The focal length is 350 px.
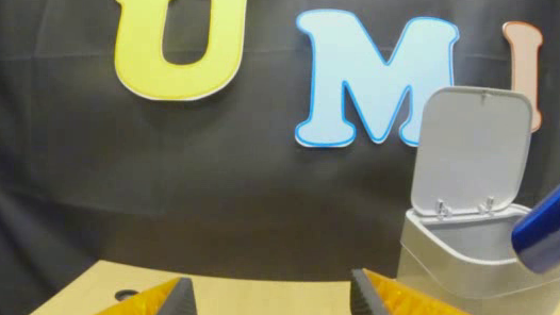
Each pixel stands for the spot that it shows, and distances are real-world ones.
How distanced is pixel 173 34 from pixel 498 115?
2.288 ft

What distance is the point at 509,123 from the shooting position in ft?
1.582

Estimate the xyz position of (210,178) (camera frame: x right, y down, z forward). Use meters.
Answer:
(-0.156, 0.054, 0.755)

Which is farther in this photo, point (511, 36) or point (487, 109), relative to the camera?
point (511, 36)

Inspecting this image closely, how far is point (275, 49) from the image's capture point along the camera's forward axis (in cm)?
72.7

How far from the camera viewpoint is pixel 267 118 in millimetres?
746

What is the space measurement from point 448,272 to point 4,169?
3.331ft

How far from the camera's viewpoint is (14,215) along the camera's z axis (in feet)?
2.395

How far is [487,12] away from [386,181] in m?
0.617

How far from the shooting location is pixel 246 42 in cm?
72.0

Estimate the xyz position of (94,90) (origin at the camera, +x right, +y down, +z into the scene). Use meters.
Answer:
(-0.441, -0.173, 0.709)

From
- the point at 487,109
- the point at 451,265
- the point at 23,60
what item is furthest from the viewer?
the point at 23,60

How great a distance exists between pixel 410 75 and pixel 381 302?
0.742 metres

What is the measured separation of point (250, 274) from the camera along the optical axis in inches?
31.51

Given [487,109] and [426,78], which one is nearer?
[487,109]

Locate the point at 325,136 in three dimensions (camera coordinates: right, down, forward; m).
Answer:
(0.101, -0.051, 0.748)

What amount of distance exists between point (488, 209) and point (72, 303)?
2.748 ft

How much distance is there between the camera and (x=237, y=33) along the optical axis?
715 mm

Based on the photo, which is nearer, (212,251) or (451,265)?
(451,265)

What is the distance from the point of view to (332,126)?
74.6 centimetres

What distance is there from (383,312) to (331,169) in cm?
66.9

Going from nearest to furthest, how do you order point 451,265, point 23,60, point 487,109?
point 451,265 < point 487,109 < point 23,60

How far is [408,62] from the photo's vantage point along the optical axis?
2.435 ft
